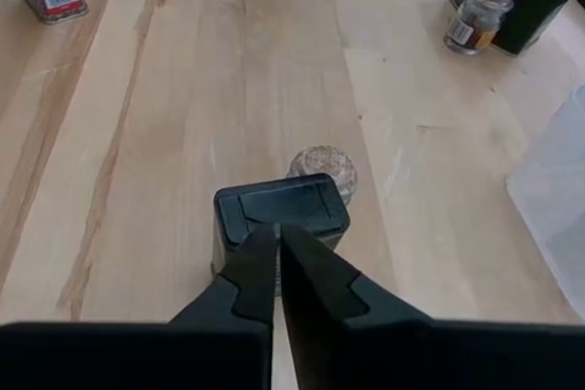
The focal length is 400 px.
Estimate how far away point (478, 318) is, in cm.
23.4
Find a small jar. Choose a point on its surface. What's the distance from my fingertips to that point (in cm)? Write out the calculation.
Where the fingertips would meet: at (276, 238), depth ≈ 10.9 cm
Small jar: at (475, 23), depth ≈ 36.9 cm
Forward = object depth − fingertip depth = 36.9 − 10.9 = 26.0 cm
Right of the fingertips ≈ 21.3 cm
Down from the fingertips ≈ -15.7 cm
Total distance = √(forward² + right² + down²) = √(26.0² + 21.3² + (-15.7)²) = 37.1 cm
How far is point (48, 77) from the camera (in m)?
0.33
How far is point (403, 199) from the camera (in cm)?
28.2
